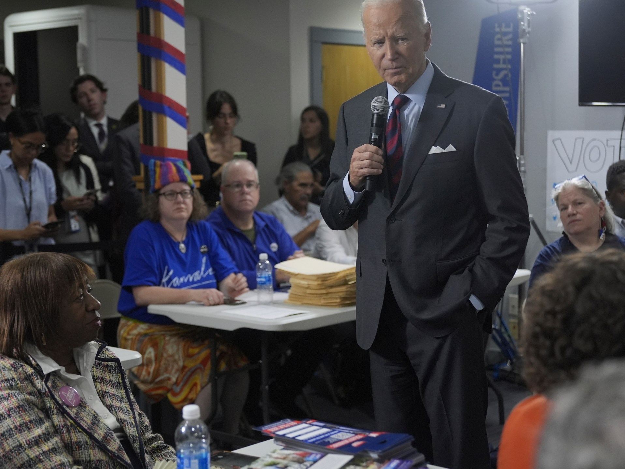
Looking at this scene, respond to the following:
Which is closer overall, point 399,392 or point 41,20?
point 399,392

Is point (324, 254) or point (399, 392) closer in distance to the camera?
point (399, 392)

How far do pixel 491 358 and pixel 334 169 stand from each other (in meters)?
3.44

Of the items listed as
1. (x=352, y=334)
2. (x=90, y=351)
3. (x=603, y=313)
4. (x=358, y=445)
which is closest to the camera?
(x=603, y=313)

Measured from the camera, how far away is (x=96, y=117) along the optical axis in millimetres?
5886

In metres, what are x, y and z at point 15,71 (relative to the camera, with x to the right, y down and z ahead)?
(-2.75, -1.51, 7.64)

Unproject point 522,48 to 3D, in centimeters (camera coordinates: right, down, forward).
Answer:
(134, -119, 523)

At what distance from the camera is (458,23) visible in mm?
5622

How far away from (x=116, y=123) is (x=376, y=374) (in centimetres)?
412

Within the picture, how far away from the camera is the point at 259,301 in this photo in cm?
396

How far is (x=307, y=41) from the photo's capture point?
7.11 meters

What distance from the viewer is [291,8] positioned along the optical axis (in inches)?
275

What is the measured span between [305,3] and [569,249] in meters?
3.98

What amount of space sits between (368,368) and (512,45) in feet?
7.60

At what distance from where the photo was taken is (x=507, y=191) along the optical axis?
2.22 metres

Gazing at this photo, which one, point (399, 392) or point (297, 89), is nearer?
point (399, 392)

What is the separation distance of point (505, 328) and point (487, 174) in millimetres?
3518

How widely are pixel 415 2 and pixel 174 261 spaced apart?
209 cm

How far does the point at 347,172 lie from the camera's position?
243cm

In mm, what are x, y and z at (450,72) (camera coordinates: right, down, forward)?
(959, -1121, 5701)

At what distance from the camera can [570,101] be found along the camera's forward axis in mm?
5216

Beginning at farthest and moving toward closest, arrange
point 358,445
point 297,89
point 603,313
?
point 297,89 > point 358,445 > point 603,313

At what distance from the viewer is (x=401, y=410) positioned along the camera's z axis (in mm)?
2342
